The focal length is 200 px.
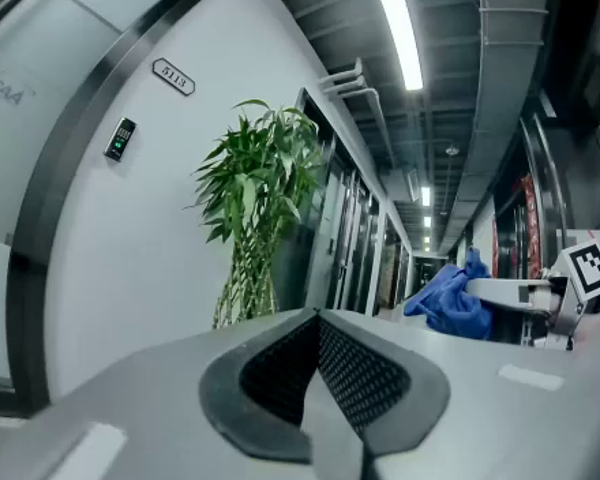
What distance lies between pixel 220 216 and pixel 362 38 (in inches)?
89.87

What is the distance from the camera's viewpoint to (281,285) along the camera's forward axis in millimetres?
1846

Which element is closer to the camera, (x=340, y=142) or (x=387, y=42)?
(x=387, y=42)

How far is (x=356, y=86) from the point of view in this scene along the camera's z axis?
1.77 metres

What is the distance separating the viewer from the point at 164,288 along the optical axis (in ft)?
3.07

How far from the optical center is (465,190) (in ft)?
10.91

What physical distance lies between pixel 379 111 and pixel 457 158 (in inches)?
75.32

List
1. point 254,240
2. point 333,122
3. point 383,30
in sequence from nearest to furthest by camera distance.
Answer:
1. point 254,240
2. point 383,30
3. point 333,122

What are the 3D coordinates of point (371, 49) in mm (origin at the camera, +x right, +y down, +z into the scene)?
(756, -2036, 1571)

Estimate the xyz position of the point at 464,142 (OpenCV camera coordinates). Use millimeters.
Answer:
(2558, -1450, 2398)

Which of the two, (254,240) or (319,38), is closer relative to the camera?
(254,240)

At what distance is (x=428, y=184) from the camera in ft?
12.53

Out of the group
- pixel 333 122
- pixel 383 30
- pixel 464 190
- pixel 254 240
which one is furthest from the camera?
pixel 464 190

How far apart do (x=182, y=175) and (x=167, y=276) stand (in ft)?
1.69

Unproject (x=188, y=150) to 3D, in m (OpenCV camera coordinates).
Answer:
(-0.598, -0.457, 0.959)

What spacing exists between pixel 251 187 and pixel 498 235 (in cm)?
482.6

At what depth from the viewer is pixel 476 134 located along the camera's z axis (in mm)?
1903

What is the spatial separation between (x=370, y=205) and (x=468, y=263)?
11.778 feet

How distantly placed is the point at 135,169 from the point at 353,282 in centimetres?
306.6

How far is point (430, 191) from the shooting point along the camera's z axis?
397.8 cm

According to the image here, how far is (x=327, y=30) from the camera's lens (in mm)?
1474

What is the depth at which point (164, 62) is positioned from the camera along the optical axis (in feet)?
2.38

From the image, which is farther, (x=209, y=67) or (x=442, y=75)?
(x=442, y=75)
